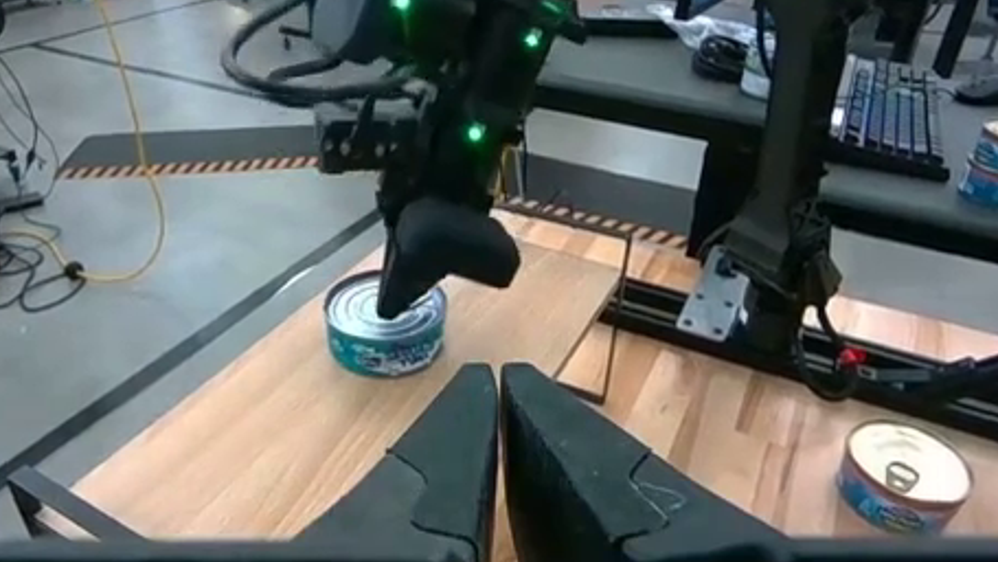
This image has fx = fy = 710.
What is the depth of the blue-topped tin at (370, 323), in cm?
47.7
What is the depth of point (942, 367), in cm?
63.6
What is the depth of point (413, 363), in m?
0.477
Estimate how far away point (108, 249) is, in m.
2.599
